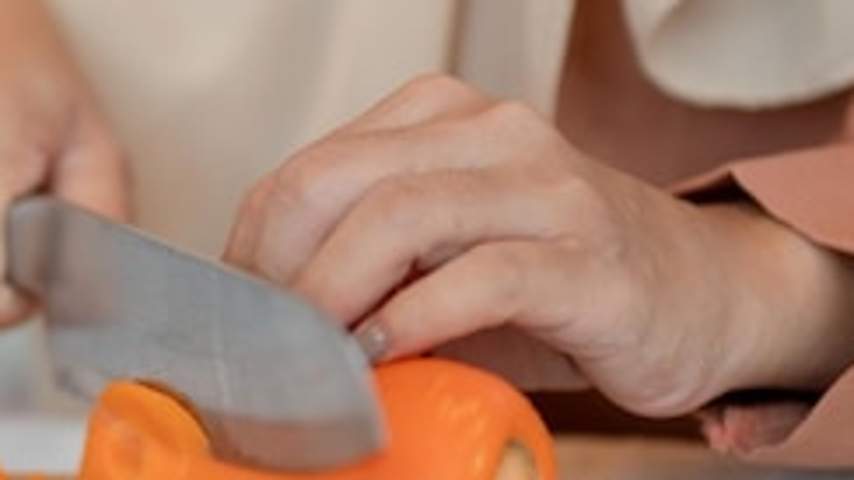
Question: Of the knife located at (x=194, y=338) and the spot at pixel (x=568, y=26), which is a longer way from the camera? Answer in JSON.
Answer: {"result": "spot at pixel (x=568, y=26)"}

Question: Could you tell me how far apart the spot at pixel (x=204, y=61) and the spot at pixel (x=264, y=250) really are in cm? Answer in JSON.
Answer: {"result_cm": 29.9}

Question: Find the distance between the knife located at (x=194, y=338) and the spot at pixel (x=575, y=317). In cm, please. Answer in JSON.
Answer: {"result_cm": 10.2}

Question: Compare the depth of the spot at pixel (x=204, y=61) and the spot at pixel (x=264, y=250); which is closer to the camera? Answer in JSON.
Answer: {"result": "spot at pixel (x=264, y=250)"}

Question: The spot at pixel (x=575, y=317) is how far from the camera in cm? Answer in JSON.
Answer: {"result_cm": 105.3}

